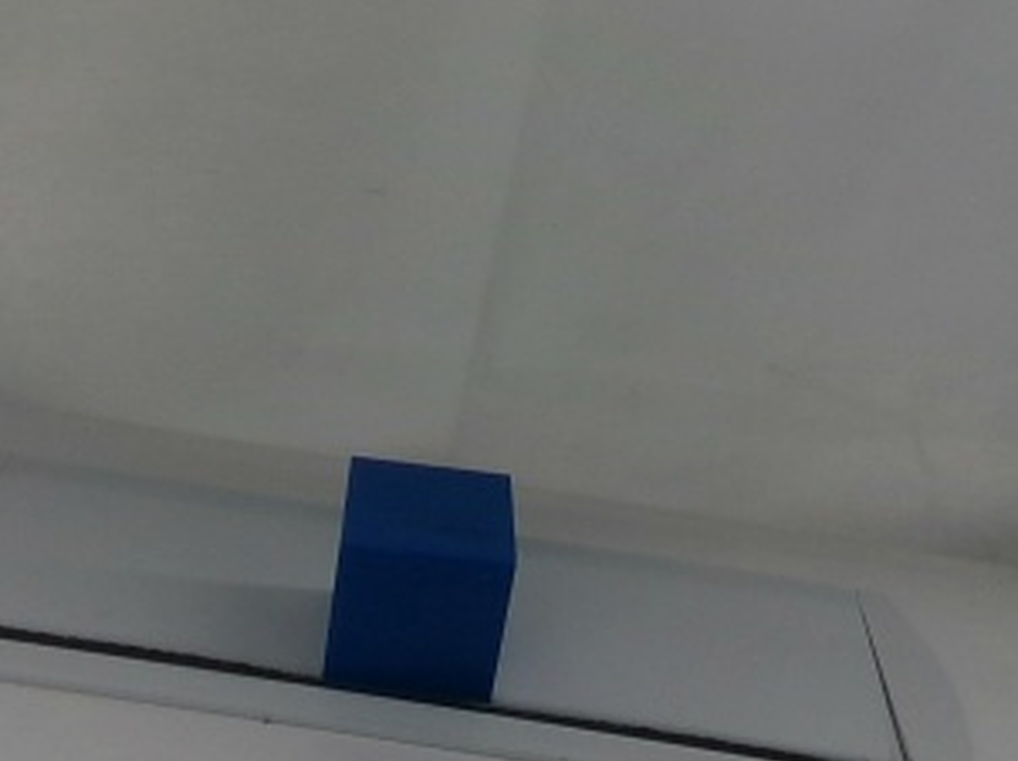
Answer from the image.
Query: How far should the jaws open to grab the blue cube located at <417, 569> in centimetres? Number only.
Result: 4.7
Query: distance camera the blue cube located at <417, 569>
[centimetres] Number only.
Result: 40.6
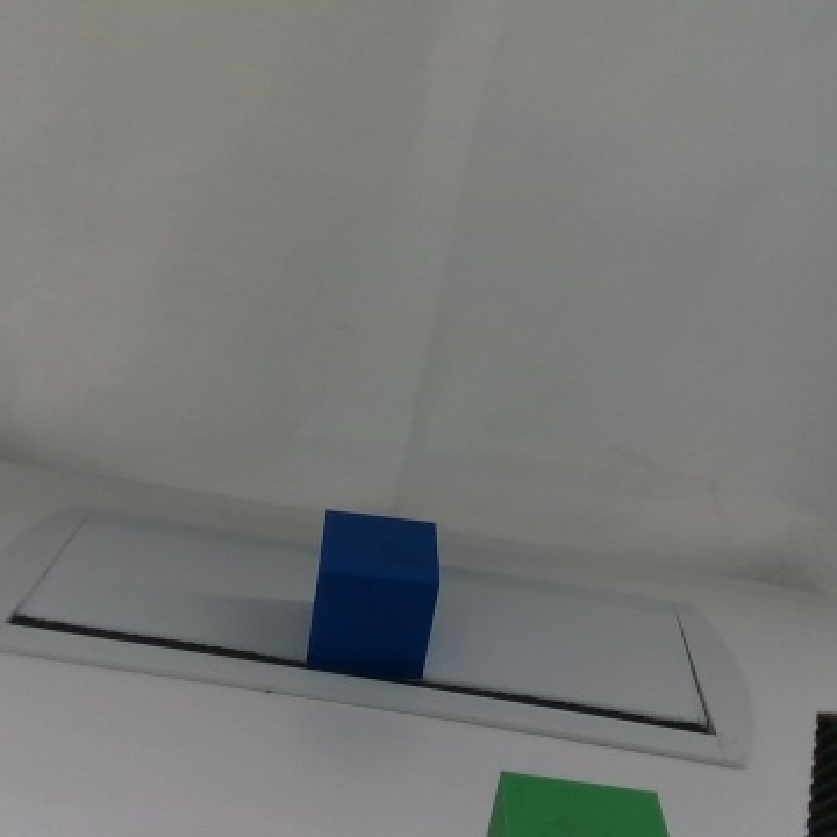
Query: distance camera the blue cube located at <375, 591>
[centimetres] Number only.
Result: 40.7
